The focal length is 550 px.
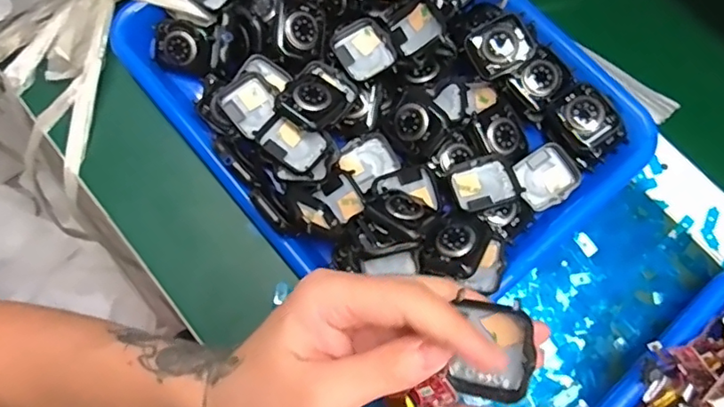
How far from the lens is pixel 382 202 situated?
1.160ft

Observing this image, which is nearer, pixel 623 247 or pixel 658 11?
pixel 623 247

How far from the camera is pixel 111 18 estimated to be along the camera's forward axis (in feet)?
1.354

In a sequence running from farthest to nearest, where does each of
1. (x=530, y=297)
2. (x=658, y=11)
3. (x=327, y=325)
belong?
(x=658, y=11) > (x=530, y=297) > (x=327, y=325)

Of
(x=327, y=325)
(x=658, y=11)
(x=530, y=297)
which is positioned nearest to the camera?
(x=327, y=325)

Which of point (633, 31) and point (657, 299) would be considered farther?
point (633, 31)

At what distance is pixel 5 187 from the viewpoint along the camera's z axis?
1.096 m

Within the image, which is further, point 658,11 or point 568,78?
point 658,11

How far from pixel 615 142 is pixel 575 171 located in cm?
3.5

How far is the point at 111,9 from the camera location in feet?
1.360

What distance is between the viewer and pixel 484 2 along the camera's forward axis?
39.9 cm

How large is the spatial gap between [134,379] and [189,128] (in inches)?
7.05

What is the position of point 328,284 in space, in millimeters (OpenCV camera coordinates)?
(-14, 34, 229)

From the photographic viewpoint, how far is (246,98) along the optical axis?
1.245 ft

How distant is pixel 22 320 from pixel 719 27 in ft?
3.783

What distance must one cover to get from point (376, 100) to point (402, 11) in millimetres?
68

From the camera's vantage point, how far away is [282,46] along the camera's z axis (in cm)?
37.4

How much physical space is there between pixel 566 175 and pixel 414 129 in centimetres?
11.2

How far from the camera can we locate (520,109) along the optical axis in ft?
1.253

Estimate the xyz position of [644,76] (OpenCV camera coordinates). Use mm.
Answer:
(544, -244, 1057)

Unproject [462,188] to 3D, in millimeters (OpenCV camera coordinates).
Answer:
(67, -10, 369)

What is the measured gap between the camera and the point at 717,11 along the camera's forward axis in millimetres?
994

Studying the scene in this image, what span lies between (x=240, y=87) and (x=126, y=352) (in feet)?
0.609
